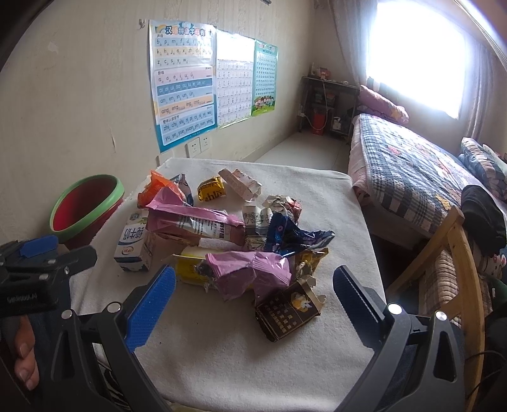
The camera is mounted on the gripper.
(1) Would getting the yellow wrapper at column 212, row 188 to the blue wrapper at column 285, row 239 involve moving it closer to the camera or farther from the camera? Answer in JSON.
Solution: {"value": "closer"}
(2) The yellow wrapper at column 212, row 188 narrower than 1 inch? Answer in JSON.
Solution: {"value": false}
